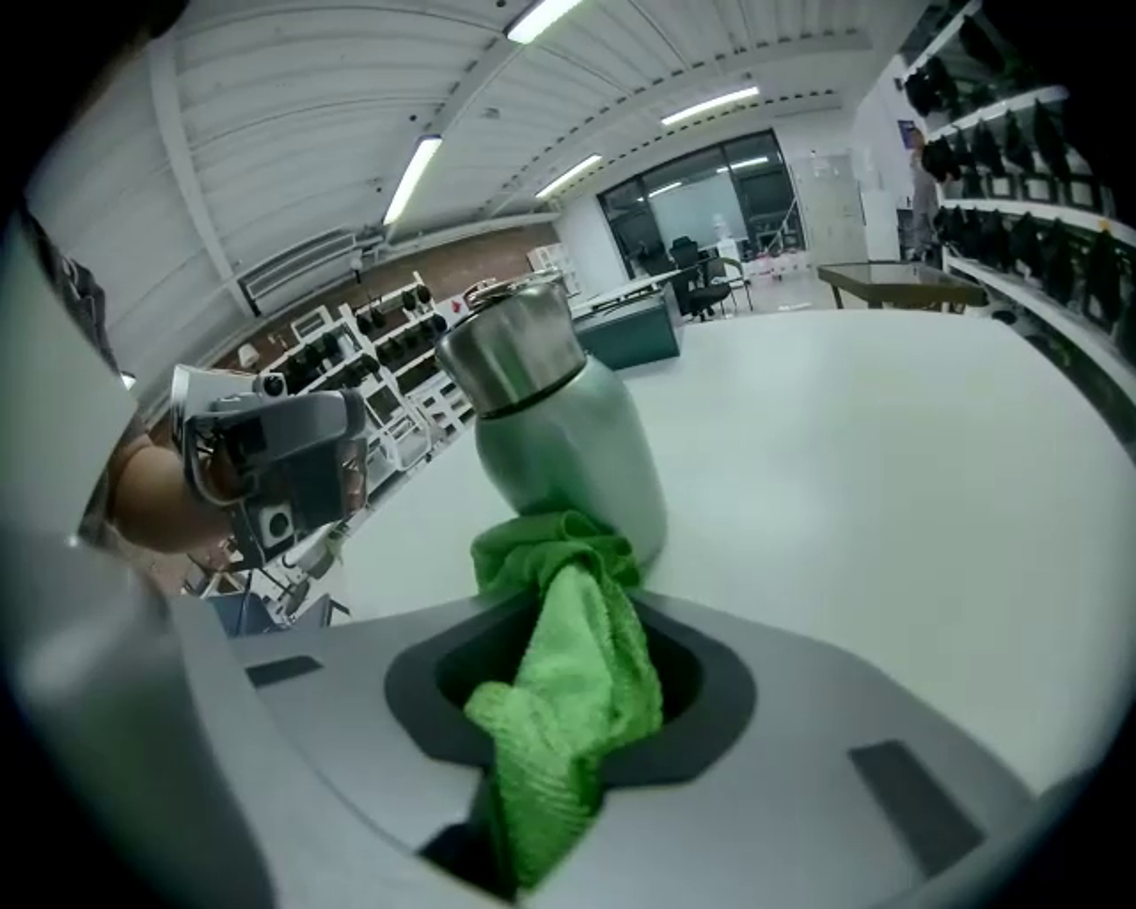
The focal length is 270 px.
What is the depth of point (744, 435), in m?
0.177
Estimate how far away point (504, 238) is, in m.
3.938
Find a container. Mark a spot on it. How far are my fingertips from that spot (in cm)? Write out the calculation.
Where the fingertips would meet: pixel (560, 580), depth ≈ 10.7 cm
Container: pixel (565, 435), depth ≈ 9.2 cm
Forward = object depth - fingertip depth = 9.2 - 10.7 = -1.5 cm
Right of the fingertips ≈ 0.3 cm
Down from the fingertips ≈ -5.9 cm
Distance = √(forward² + right² + down²) = √((-1.5)² + 0.3² + (-5.9)²) = 6.1 cm
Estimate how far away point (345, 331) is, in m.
2.212
